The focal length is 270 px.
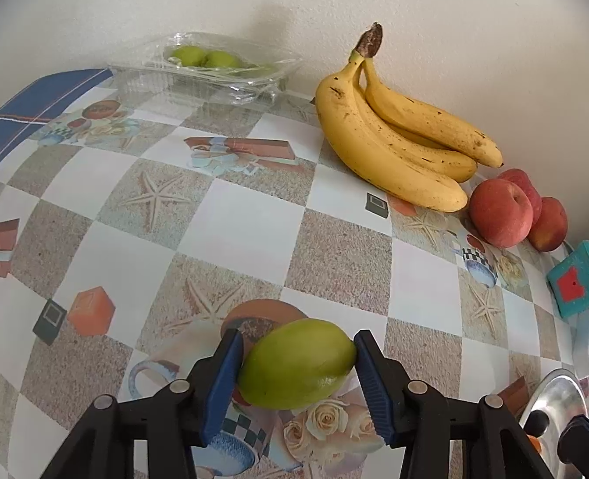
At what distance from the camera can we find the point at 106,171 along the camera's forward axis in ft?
0.545

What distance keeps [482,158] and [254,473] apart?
13.33 inches

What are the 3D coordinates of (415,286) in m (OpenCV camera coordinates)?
(0.084, 0.032, 0.173)

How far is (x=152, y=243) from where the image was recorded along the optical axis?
0.147 m

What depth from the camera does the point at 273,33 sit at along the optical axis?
0.845ft

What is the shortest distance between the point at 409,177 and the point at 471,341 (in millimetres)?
139

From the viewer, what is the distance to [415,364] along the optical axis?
142 mm

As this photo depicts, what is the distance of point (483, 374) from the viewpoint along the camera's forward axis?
0.146m

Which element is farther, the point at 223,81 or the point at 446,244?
the point at 446,244

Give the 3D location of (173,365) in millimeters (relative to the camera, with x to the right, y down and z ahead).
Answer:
(-61, 62, 115)

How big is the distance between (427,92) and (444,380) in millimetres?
313

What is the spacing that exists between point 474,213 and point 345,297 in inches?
7.26

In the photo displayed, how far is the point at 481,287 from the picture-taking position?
19.1 centimetres

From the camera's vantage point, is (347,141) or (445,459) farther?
(347,141)

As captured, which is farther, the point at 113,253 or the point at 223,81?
the point at 223,81

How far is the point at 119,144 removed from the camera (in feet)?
0.611

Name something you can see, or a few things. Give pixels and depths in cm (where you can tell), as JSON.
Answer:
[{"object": "smooth green oval fruit", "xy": [297, 365], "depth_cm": 9.7}, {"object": "clear plastic tray", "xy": [207, 71]}]

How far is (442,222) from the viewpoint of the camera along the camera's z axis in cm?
22.7
